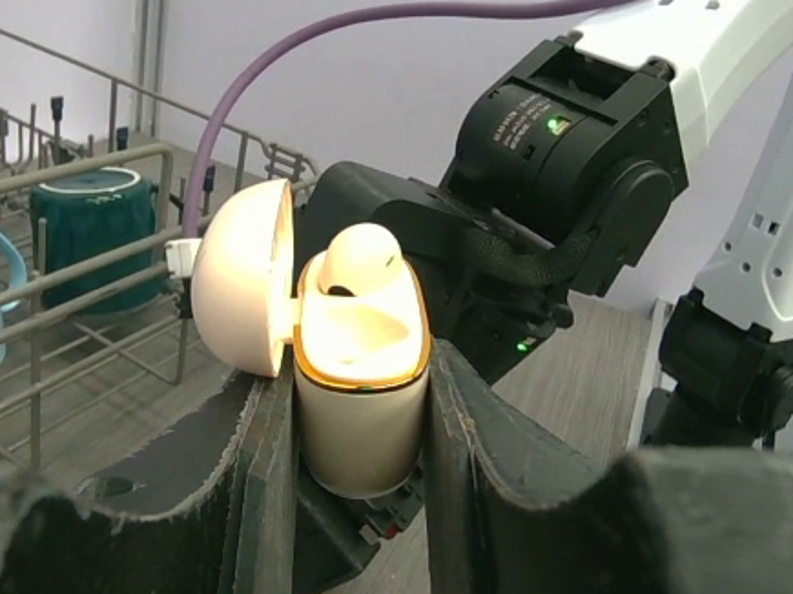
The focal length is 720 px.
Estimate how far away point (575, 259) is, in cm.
26.2
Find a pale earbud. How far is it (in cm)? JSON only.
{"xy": [365, 261], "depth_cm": 12.8}
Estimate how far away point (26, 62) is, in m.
0.81
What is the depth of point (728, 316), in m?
0.45
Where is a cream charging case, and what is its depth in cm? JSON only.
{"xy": [361, 343], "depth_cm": 11.4}
